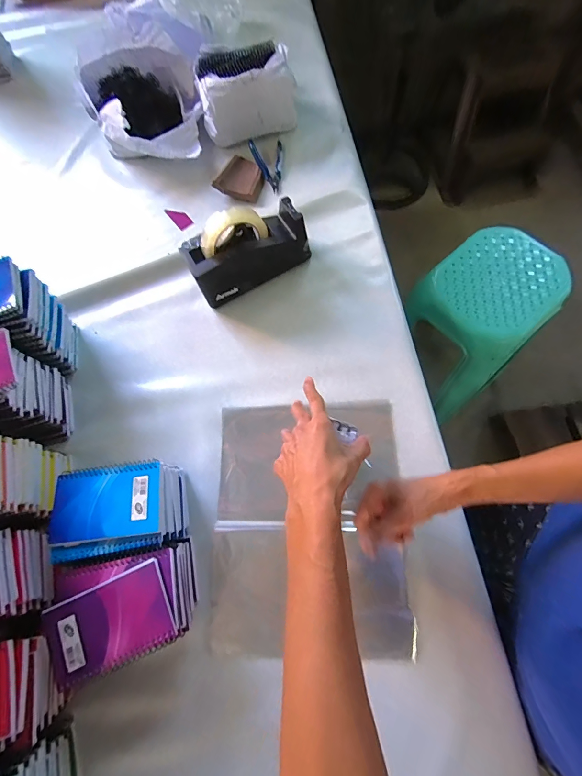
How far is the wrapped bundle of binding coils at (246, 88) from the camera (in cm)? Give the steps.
Opposite edges: (218, 48), (239, 144)
Actual size across the view ≈ 19.5 cm
Size in pixels = √((239 - 218)² + (144 - 48)²) = 98 px
Focal length ≈ 350 px
Distance from the camera = focal length × actual size / size in pixels = 350 × 19.5 / 98 = 69.6 cm
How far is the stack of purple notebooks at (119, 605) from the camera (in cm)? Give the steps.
Opposite edges: (43, 633), (197, 598)
Actual size across the view ≈ 19.0 cm
Size in pixels = √((197 - 43)² + (633 - 598)²) = 158 px
Distance from the camera = focal length × actual size / size in pixels = 350 × 19.0 / 158 = 42.1 cm
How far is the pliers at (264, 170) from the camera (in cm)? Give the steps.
Opposite edges: (278, 139), (277, 194)
Actual size across the view ≈ 10.8 cm
Size in pixels = √((278 - 277)² + (194 - 139)²) = 55 px
Distance from the camera = focal length × actual size / size in pixels = 350 × 10.8 / 55 = 68.7 cm
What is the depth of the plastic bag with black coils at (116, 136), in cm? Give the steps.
Opposite edges: (82, 101), (199, 101)
Actual size across the view ≈ 22.8 cm
Size in pixels = 199 - 82 = 117 px
Distance from the camera = focal length × actual size / size in pixels = 350 × 22.8 / 117 = 68.2 cm
